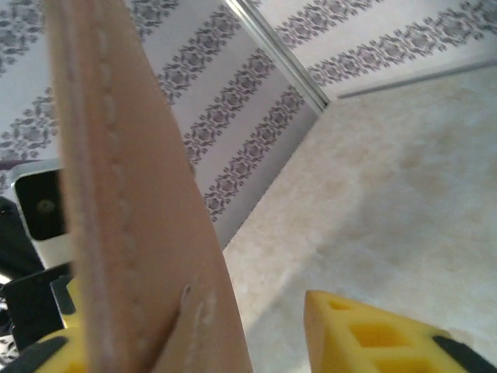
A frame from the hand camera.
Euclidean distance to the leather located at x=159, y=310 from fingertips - 3.6 centimeters.
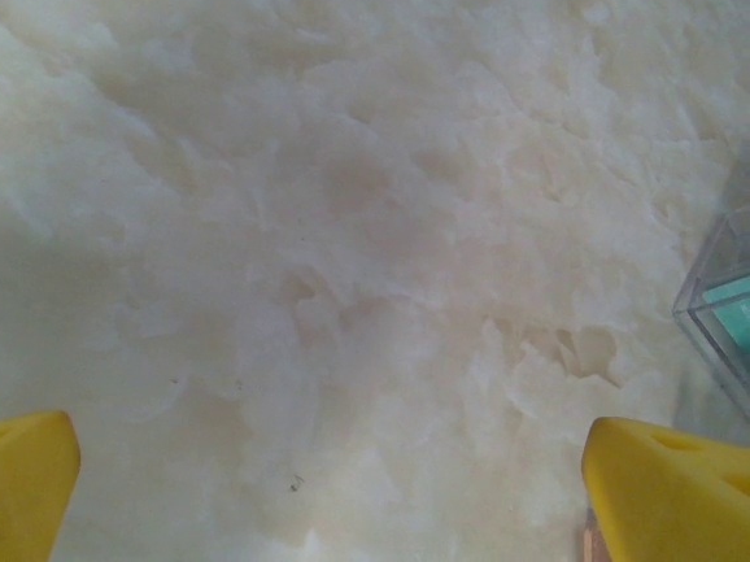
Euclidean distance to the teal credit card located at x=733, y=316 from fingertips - 27.6 centimeters.
